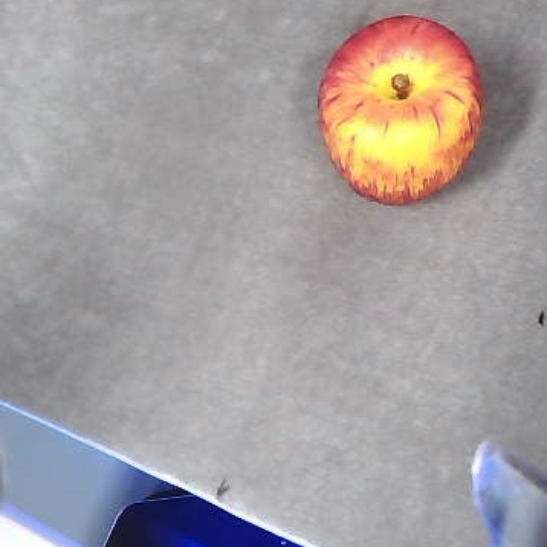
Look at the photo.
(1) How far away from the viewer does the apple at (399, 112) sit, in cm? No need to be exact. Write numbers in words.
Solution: Twenty-eight centimetres.
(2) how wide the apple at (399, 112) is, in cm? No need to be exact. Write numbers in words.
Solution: Seven centimetres.
